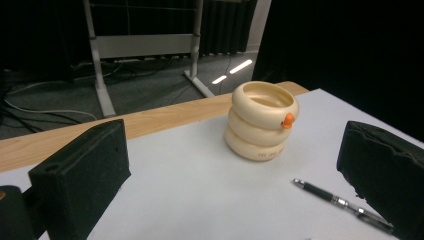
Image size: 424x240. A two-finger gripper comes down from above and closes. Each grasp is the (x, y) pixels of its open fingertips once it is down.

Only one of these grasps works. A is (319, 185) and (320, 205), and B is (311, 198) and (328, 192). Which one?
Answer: A

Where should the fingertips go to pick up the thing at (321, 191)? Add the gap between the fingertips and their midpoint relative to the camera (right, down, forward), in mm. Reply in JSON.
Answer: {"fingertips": [[319, 204], [320, 186]], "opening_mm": 33, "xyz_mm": [154, 106, 308]}

